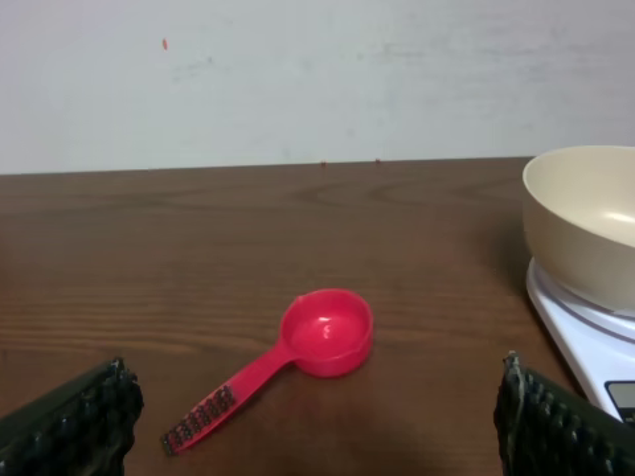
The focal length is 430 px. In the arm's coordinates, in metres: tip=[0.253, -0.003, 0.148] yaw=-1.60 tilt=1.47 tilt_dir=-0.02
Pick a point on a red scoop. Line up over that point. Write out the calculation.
Red scoop: at (324, 341)
Spot straight below the gripper: below the image
Offset right in the image ≈ -0.004 m
Offset up in the image ≈ 0.162 m
Image right, in the arm's axes = (cos(yaw), sin(yaw)) = (cos(-1.60), sin(-1.60)) = (-0.029, -1.000)
Image up, in the arm's axes = (-sin(yaw), cos(yaw)) = (1.000, -0.029)
Move = offset right · image right + offset up · image up = -0.004 · (-0.029, -1.000) + 0.162 · (1.000, -0.029) = (0.162, -0.001) m
New position = tip + move = (0.253, -0.003) + (0.162, -0.001) = (0.415, -0.004) m
Length of the move = √(0.162² + (-0.001)²) = 0.162 m
Already lined up (within 0.02 m)? 0.162 ≥ 0.02, so no
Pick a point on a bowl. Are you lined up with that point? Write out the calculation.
Bowl: at (633, 209)
Spot straight below the gripper: below the image
Offset right in the image ≈ 0.256 m
Offset up in the image ≈ 0.253 m
Image right, in the arm's axes = (cos(yaw), sin(yaw)) = (cos(-1.60), sin(-1.60)) = (-0.029, -1.000)
Image up, in the arm's axes = (-sin(yaw), cos(yaw)) = (1.000, -0.029)
Move = offset right · image right + offset up · image up = 0.256 · (-0.029, -1.000) + 0.253 · (1.000, -0.029) = (0.246, -0.263) m
New position = tip + move = (0.253, -0.003) + (0.246, -0.263) = (0.499, -0.266) m
Length of the move = √(0.246² + (-0.263)²) = 0.360 m
Lined up (within 0.02 m)? 0.360 ≥ 0.02, so no
